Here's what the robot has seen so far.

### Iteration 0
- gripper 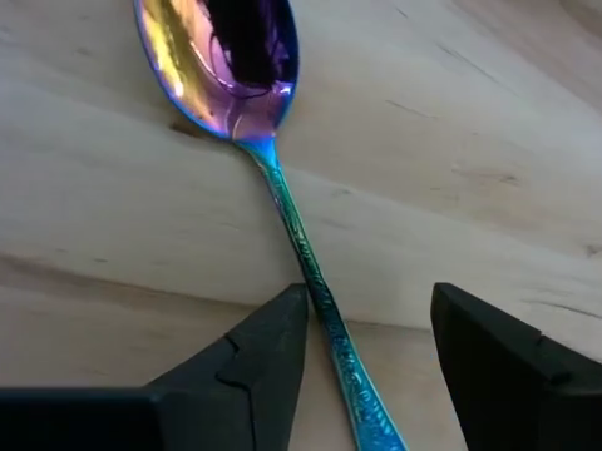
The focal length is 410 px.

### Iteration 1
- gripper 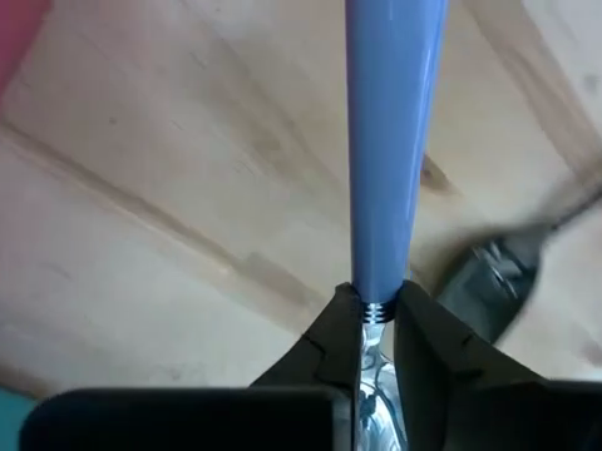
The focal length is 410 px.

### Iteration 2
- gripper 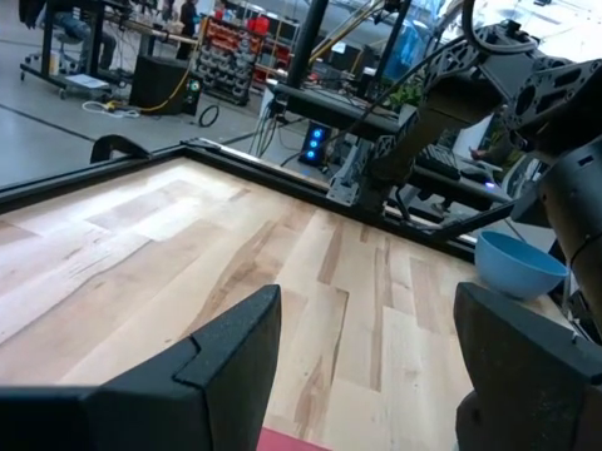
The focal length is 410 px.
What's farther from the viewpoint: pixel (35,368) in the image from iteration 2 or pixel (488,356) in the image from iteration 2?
Pixel (35,368) in the image from iteration 2 is further.
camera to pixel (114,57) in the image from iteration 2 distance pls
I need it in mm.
Approximately 4656 mm.
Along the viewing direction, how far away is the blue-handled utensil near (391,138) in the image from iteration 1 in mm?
Maybe 78 mm.
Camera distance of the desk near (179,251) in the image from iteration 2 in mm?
The desk near (179,251) in the image from iteration 2 sits about 468 mm away.
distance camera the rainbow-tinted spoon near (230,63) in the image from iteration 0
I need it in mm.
I'd estimate 87 mm.
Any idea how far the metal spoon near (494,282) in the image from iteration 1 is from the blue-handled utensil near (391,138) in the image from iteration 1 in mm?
Approximately 91 mm.
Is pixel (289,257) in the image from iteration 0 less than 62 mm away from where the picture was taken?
no
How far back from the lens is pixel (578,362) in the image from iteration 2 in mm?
That's 60 mm.
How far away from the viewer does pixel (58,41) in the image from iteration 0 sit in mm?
Roughly 83 mm.
